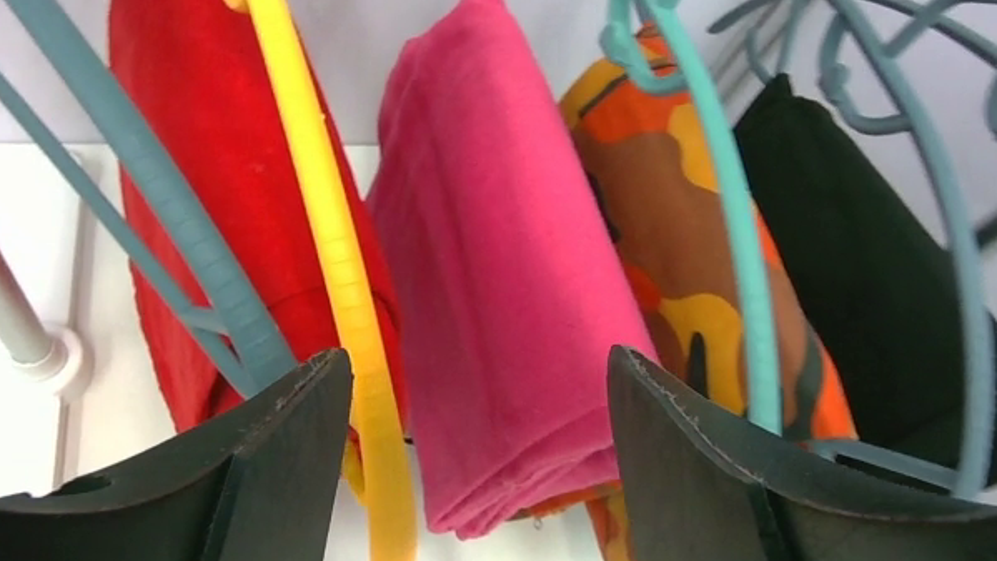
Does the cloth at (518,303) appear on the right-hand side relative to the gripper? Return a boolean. True
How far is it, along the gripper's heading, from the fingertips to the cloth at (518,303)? 9 centimeters
